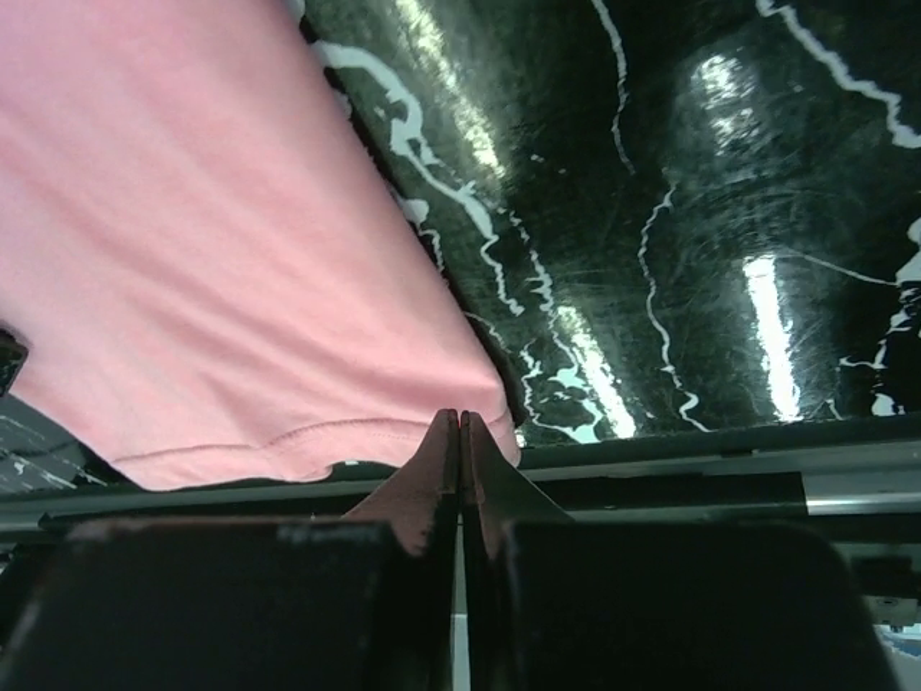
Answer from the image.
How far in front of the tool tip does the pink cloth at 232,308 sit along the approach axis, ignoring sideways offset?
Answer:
Roughly 4.0 cm ahead of the tips.
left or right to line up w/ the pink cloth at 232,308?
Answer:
Left, judging by the image.
